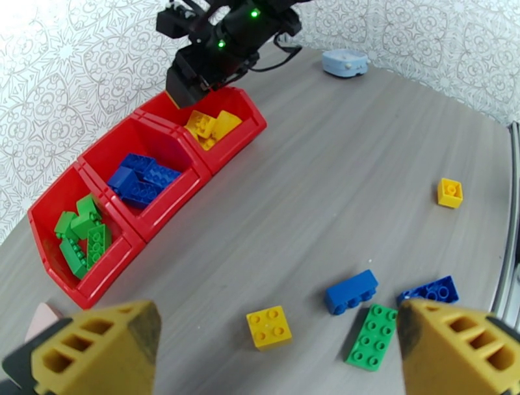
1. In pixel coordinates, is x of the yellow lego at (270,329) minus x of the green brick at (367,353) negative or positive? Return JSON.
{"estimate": "negative"}
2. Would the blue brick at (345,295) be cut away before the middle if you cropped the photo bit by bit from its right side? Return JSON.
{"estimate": "yes"}
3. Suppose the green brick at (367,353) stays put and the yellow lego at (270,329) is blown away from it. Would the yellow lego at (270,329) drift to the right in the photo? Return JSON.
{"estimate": "no"}
